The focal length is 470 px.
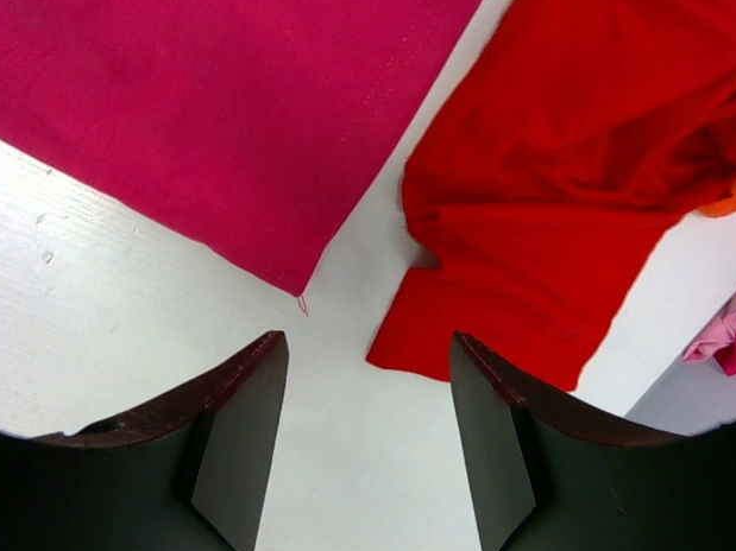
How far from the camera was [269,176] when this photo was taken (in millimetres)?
203

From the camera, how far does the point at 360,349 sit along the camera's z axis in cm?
26.1

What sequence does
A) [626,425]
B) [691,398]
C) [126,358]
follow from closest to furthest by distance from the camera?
1. [626,425]
2. [126,358]
3. [691,398]

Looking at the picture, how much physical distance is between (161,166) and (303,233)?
66mm

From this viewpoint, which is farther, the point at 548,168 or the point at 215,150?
the point at 548,168

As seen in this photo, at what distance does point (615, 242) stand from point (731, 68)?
10.6 centimetres

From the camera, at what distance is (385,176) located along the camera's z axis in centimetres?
22.2

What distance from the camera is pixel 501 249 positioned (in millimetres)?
250

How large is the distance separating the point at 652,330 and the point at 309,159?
0.29 m

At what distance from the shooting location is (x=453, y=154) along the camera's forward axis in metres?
0.21

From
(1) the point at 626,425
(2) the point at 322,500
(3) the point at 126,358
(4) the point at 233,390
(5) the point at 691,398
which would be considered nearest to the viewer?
(1) the point at 626,425

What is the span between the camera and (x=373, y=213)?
0.23 meters

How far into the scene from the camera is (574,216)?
23.6 cm

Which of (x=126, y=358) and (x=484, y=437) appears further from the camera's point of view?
(x=126, y=358)

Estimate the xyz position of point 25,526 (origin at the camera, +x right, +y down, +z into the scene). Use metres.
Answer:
(-0.033, 0.024, 0.044)

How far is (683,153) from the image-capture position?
10.30 inches

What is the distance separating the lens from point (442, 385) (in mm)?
294

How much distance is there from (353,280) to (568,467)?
0.19m

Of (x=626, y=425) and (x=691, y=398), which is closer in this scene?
(x=626, y=425)

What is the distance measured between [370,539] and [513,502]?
0.967ft

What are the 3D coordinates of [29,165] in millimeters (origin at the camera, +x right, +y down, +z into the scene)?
(-127, -41, 174)

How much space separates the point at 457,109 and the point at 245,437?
6.57 inches

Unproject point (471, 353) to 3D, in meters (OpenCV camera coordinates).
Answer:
(0.027, 0.020, 0.120)
